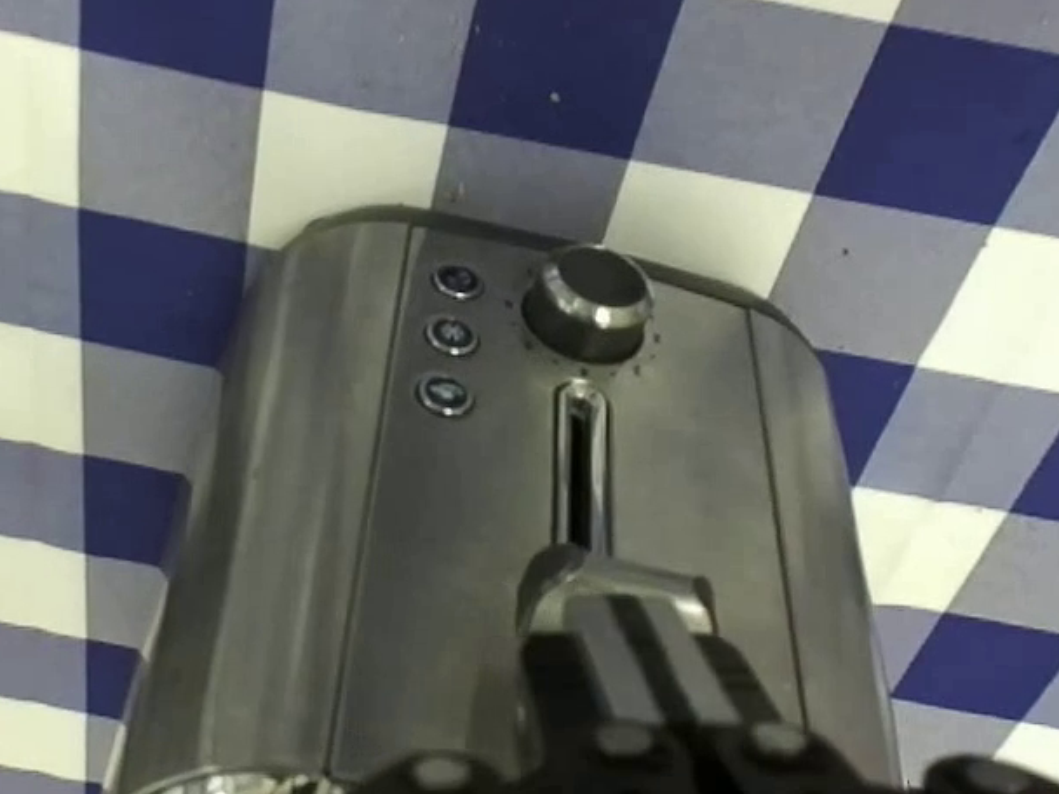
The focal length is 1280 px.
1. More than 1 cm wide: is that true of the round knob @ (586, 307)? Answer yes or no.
yes
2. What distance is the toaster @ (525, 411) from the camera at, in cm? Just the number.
26
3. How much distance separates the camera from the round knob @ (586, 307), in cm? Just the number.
27
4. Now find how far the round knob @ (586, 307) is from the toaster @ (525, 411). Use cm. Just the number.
3
